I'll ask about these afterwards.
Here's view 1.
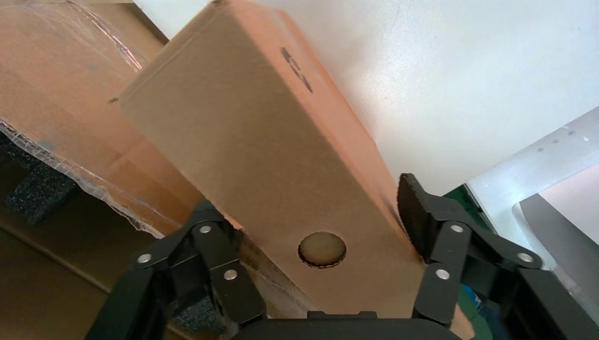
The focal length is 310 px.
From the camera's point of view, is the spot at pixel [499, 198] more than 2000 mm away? nope
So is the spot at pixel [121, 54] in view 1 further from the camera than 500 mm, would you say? nope
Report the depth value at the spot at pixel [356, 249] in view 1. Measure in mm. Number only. 132
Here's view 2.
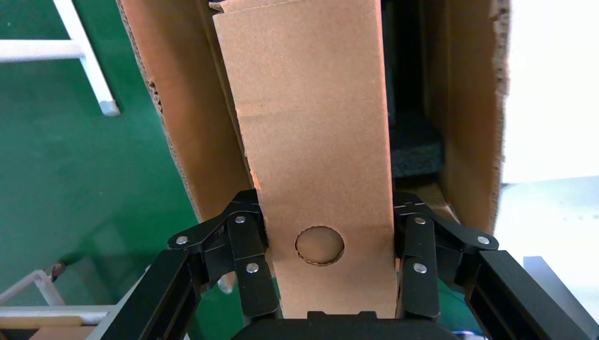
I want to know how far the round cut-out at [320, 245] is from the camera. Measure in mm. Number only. 135
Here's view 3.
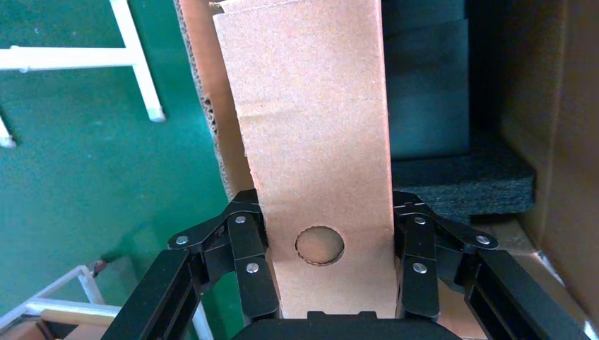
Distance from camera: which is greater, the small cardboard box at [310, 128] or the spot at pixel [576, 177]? spot at pixel [576, 177]
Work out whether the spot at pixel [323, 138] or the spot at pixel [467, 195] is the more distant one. spot at pixel [467, 195]
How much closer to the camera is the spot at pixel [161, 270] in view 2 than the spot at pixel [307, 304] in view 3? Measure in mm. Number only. 45
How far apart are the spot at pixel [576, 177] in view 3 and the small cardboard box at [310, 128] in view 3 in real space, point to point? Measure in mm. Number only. 271
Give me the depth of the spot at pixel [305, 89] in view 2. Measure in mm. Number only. 109
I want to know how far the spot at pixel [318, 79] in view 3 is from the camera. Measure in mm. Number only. 107
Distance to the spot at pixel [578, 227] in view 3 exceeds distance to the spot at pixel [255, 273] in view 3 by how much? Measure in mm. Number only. 165
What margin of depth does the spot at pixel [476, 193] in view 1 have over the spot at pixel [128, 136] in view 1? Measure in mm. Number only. 636
